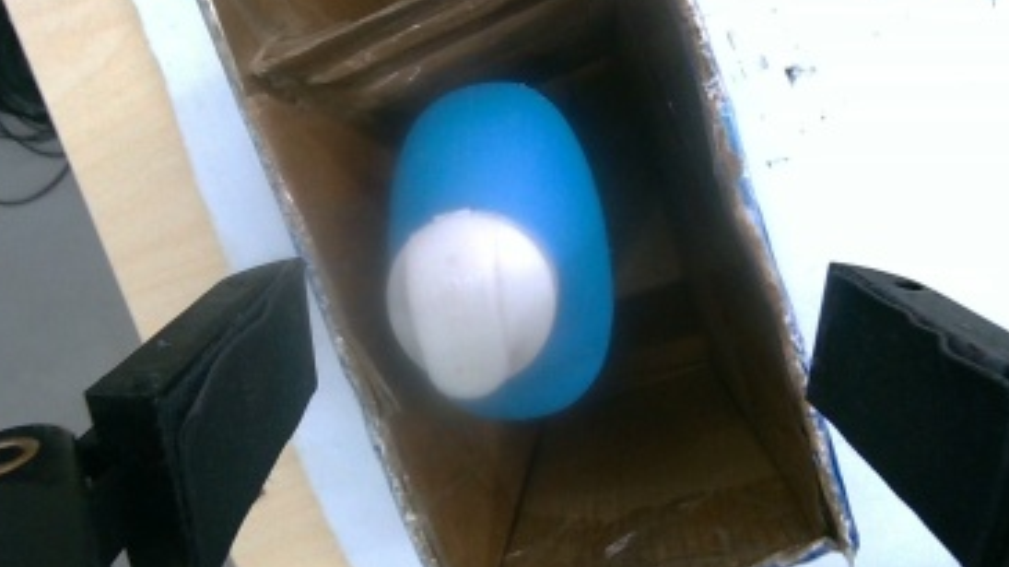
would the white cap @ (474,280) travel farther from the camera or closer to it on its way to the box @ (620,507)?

farther

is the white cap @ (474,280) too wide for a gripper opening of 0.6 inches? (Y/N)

Y

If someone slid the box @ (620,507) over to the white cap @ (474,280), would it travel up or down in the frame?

up

